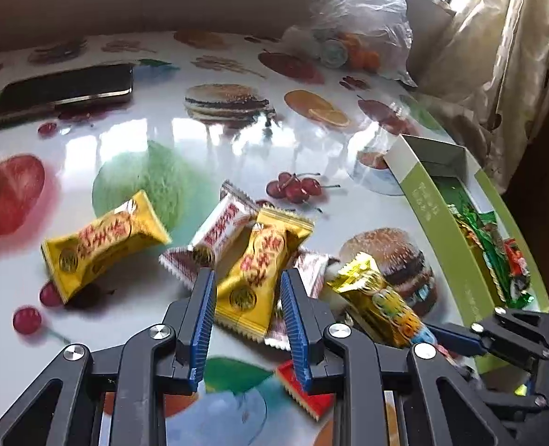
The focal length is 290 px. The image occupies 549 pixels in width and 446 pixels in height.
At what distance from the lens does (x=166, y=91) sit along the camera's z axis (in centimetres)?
25.5

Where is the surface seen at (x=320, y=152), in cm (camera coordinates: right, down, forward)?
(4.4, -6.6, 26.4)

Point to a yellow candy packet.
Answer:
(259, 270)

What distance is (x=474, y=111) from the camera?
58.9 cm

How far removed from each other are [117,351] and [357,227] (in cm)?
19.3

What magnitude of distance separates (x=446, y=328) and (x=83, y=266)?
22.4 centimetres

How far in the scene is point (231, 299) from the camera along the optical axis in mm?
152

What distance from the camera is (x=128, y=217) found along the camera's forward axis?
0.147 metres

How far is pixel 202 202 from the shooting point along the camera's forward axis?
7.61 inches

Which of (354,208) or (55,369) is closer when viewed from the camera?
(55,369)

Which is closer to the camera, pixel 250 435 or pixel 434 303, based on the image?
pixel 250 435

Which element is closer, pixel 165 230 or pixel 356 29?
pixel 165 230

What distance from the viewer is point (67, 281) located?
126 mm

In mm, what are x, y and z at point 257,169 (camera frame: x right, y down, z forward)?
(-14, -43, 226)

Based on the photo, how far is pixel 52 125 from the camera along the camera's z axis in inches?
7.40

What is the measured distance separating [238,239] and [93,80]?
9.07 inches

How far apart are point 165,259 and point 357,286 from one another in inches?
4.54

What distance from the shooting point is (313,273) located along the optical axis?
0.166 metres
